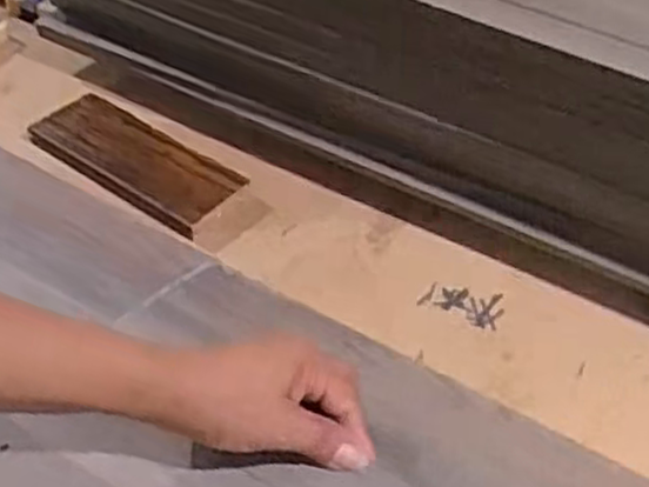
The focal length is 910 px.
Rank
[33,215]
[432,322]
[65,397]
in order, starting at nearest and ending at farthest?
[65,397], [432,322], [33,215]

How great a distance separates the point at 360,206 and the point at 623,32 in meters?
0.233

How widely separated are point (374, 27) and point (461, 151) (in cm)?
10.2

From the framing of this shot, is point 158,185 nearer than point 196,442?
No

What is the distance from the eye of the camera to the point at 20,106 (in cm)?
73.2

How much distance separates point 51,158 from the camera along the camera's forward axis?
2.319ft

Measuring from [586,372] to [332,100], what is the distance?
25.9 centimetres

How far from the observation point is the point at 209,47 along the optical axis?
68.4cm

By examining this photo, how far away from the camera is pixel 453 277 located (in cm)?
62.3

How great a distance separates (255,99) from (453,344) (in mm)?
243

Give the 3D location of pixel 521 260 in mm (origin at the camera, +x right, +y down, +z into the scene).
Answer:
(138, 12, 629)

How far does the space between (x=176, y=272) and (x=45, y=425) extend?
0.494 feet

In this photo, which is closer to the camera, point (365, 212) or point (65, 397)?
point (65, 397)

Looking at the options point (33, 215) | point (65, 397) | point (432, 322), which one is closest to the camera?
point (65, 397)

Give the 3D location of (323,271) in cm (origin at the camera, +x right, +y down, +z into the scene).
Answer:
(0.0, 1.9, 62.6)

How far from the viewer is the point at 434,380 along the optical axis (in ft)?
1.845

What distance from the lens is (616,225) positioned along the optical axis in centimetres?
57.6

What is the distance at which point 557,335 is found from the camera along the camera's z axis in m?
0.587

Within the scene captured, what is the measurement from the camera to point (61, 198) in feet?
2.232

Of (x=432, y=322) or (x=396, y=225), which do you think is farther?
(x=396, y=225)

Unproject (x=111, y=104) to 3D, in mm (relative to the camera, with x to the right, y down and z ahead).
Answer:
(-175, -114, 751)

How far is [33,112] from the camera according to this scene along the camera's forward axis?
0.727 metres

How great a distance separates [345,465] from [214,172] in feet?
0.933
